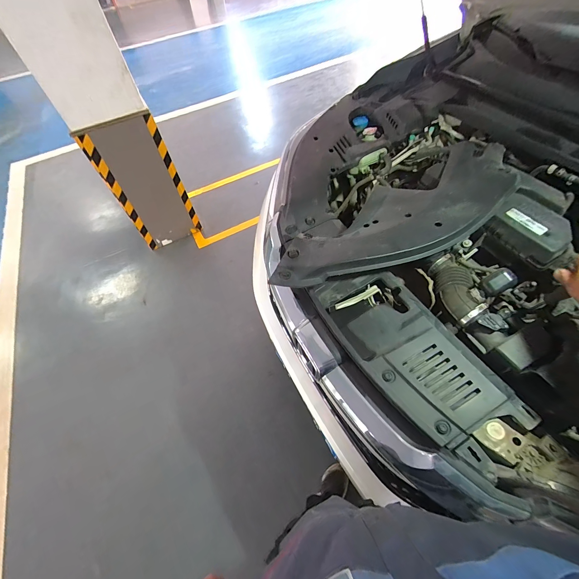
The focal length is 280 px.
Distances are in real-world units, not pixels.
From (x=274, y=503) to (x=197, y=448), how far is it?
0.421m

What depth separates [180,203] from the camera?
1.950 metres

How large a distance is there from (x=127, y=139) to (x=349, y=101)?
1228 mm

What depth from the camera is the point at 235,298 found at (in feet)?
6.020

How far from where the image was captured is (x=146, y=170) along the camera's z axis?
171.7cm

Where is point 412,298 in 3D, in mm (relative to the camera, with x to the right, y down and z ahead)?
(306, 22, 705)

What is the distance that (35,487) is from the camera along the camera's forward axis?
128.3 centimetres

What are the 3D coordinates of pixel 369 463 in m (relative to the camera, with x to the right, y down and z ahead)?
(0.211, 0.458, 0.746)

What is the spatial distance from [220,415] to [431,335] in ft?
3.790

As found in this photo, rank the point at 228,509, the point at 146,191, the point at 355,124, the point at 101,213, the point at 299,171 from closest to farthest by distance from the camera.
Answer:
the point at 299,171 < the point at 355,124 < the point at 228,509 < the point at 146,191 < the point at 101,213

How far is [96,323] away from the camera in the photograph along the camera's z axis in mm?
1825

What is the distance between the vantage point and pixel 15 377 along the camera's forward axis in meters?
1.590

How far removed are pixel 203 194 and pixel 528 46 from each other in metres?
2.083

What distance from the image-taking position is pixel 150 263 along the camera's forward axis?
6.678ft

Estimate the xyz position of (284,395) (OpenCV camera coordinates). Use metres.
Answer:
(-0.027, 0.553, 1.478)

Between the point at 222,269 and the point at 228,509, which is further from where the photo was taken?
the point at 222,269

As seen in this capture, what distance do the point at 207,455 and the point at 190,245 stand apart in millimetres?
1402

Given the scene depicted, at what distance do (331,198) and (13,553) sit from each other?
1.982 m

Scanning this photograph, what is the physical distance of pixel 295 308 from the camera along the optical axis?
782 millimetres

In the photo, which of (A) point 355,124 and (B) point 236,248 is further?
(B) point 236,248

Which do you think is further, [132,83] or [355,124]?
[132,83]

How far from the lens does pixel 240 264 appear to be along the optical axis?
1.886 m

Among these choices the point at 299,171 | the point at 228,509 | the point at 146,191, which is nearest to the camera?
the point at 299,171
